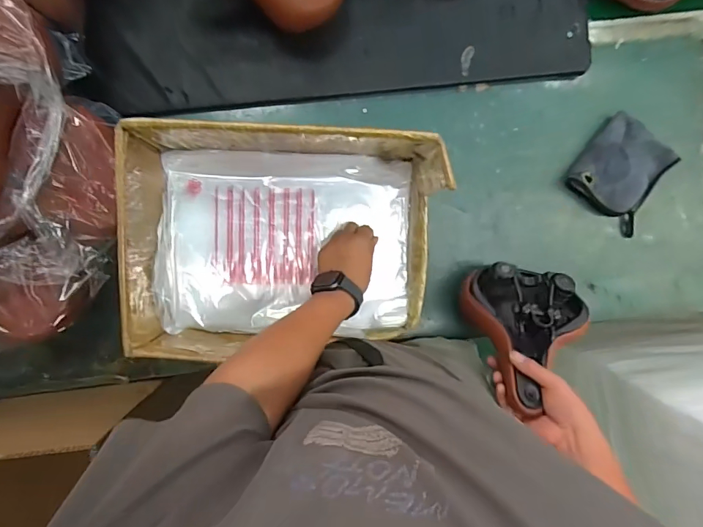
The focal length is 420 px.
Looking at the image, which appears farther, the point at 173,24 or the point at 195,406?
the point at 173,24

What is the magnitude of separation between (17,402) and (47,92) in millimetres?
542

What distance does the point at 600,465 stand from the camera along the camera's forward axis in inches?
20.56

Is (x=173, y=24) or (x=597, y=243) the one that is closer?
(x=173, y=24)

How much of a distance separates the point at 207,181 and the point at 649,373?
1.016 metres

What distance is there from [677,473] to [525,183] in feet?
2.128

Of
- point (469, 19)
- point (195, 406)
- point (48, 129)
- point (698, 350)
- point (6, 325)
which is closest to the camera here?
point (195, 406)

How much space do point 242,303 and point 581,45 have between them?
73.1cm

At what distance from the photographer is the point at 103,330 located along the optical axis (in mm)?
690

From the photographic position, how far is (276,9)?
62.5 cm

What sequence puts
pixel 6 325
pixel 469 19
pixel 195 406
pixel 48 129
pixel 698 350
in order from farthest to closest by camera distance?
pixel 698 350 → pixel 469 19 → pixel 6 325 → pixel 48 129 → pixel 195 406

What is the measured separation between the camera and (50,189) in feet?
1.629

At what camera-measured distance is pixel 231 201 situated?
679 mm

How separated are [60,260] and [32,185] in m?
0.139

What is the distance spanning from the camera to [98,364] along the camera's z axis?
705 mm

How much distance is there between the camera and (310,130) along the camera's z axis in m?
0.508

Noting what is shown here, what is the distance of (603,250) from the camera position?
2.632 feet

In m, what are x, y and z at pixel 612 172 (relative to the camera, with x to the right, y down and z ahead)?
(0.450, -0.159, 0.770)

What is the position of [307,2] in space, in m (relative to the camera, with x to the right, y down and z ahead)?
(-0.069, -0.399, 0.635)

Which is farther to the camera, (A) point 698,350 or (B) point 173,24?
(A) point 698,350

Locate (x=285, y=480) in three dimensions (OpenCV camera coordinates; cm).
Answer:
(-3.7, 12.1, 23.0)

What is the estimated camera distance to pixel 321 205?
2.314ft

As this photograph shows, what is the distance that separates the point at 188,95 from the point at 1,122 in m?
0.275
